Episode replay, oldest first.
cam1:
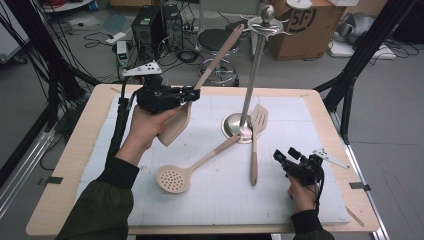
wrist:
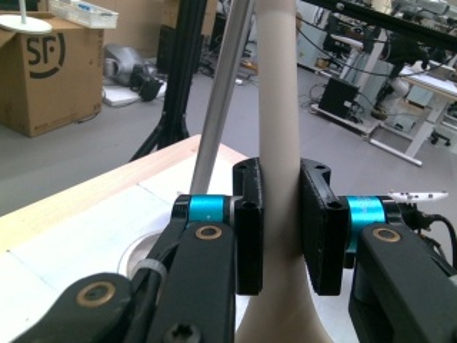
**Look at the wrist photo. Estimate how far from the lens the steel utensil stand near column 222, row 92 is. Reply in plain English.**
It's about 0.28m away.

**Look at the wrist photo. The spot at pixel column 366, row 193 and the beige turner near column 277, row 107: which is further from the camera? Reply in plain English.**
The farther one is the spot at pixel column 366, row 193.

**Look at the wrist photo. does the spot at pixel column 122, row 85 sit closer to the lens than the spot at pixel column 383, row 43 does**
Yes.

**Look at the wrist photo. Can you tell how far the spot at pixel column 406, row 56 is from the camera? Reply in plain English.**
It's roughly 2.85m from the lens.

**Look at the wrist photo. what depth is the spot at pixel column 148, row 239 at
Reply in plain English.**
I'd say 0.43m.

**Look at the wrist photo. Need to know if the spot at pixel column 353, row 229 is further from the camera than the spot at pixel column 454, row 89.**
No.

